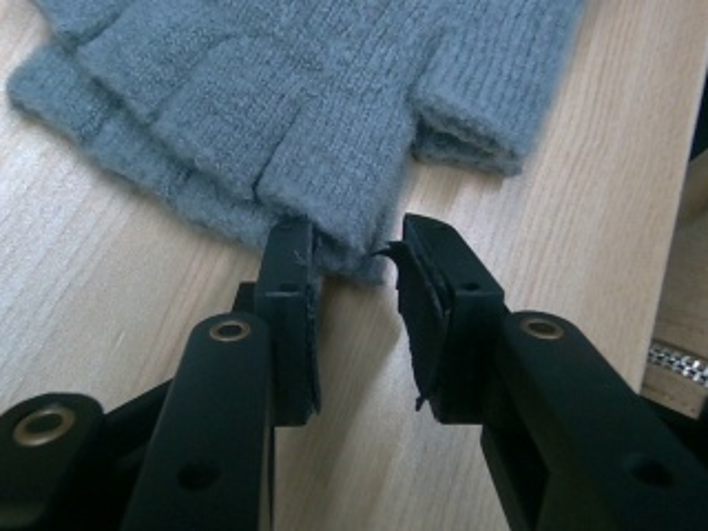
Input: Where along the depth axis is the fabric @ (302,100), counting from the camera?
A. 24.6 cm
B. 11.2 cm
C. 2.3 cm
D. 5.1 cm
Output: B. 11.2 cm
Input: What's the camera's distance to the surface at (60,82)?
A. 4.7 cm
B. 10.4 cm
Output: B. 10.4 cm
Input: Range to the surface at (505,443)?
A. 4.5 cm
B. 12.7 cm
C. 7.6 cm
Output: C. 7.6 cm
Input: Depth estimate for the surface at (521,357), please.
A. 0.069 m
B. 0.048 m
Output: A. 0.069 m
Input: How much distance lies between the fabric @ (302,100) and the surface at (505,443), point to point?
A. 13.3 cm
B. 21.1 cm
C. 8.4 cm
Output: C. 8.4 cm
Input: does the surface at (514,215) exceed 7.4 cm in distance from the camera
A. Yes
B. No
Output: A. Yes
